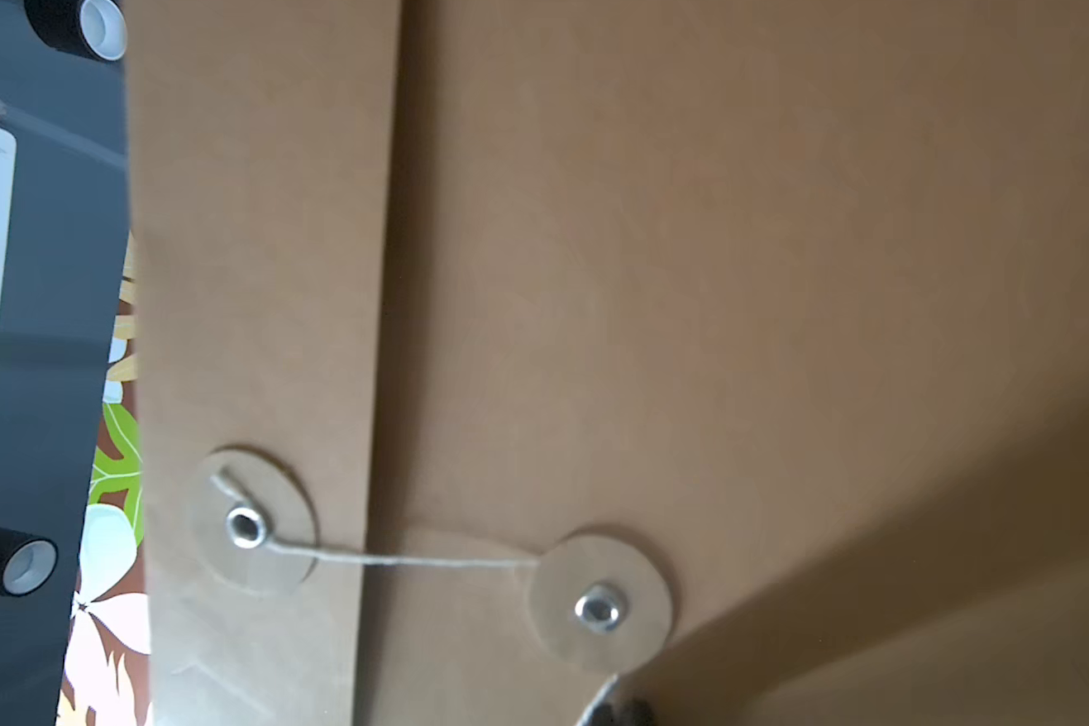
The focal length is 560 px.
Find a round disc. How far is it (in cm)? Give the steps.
Position in the image: (589, 560)
Opposite edges: (533, 577), (669, 632)
Apparent size = sqrt((669 - 533)^2 + (632 - 577)^2) = 147 px
True size ≈ 2.3 cm
Distance = focal length * true size / apparent size = 560 * 2.3 / 147 = 8.8 cm
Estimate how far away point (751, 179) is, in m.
0.065
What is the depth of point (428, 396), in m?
0.084
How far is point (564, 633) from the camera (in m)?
0.091
